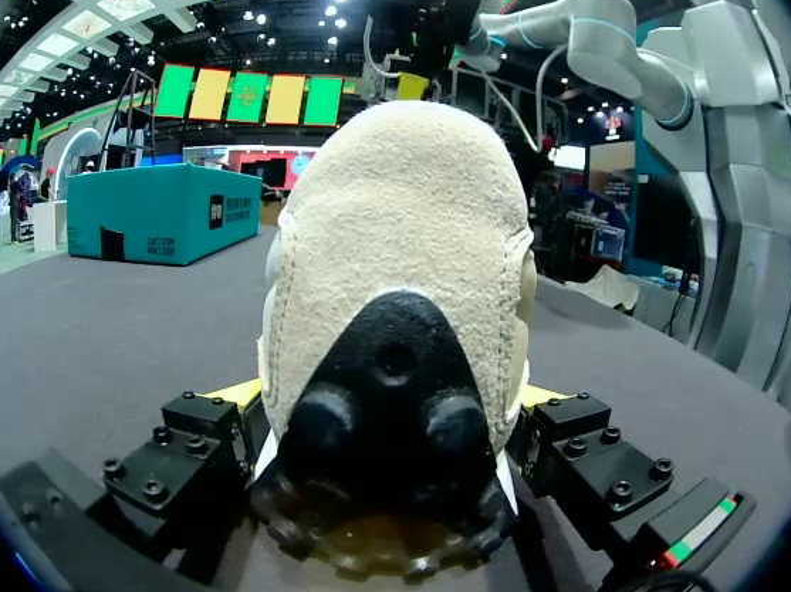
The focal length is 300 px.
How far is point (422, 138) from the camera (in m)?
0.058
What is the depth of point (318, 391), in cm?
5.1
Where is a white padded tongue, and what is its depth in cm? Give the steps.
Location: (411, 200)
Endpoints: (279, 263), (520, 282)
Size in pixels = sqrt((520 - 279)^2 + (282 - 263)^2) = 242 px
Actual size: about 5.0 cm
Depth = focal length * actual size / size in pixels = 300 * 5.0 / 242 = 6.2 cm
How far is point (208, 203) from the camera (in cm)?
38.2
